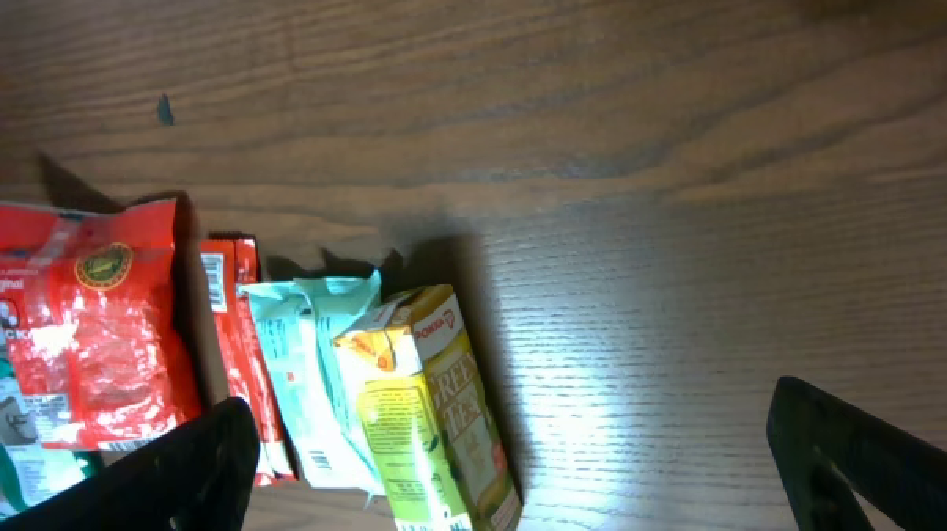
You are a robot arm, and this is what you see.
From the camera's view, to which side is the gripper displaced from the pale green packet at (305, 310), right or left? right
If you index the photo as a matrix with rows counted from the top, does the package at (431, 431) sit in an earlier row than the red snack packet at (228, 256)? no
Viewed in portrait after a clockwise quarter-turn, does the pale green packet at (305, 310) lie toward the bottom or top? top
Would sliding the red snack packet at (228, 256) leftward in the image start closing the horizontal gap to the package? no
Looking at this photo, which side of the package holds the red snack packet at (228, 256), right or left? left
